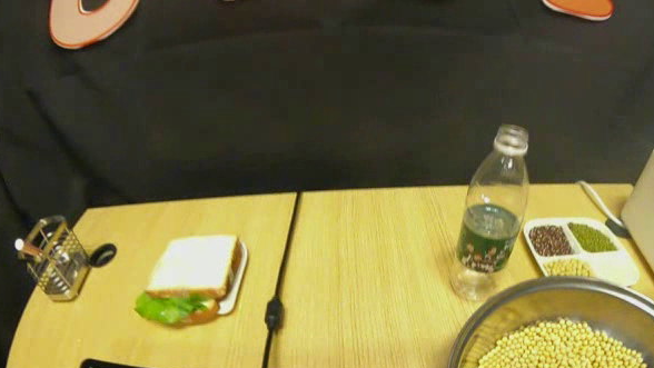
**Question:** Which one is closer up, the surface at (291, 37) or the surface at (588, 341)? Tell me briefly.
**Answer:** The surface at (588, 341) is closer to the camera.

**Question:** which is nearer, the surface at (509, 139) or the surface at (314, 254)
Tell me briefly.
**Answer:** Looks like the surface at (509, 139).

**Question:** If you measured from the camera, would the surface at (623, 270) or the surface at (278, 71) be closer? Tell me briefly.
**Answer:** The surface at (623, 270), it seems.

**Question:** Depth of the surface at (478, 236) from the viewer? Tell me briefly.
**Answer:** It's about 31.1 cm away.

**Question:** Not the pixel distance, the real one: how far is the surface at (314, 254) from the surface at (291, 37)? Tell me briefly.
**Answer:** Close to 34.6 cm.

